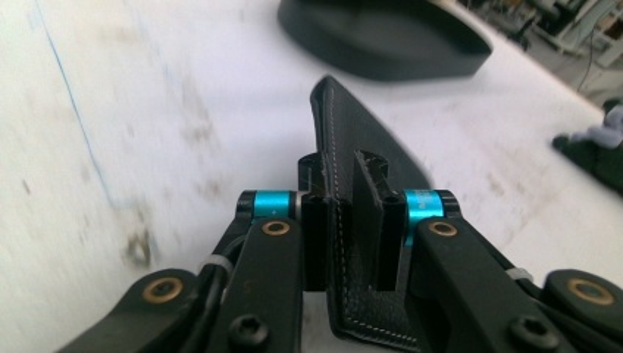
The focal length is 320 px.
- Is the tray @ [382, 37] or the point at [294, 247] the nearer one? Reply in plain English.
- Should be the point at [294, 247].
- Check whether the distance from the camera to the point at [620, 163] is below 25 cm. Reply YES or NO.
- NO
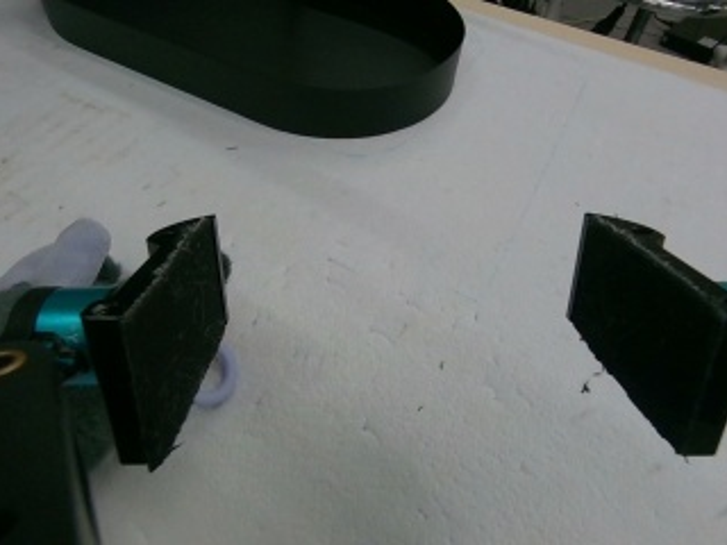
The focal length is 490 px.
- Is the plush @ [60, 255] or the point at [176, 430] the nearer one? Reply in plain English.
- Should be the point at [176, 430].
- Check whether the distance from the camera to the point at [430, 80] is below 40 cm. Reply YES or NO.
- YES
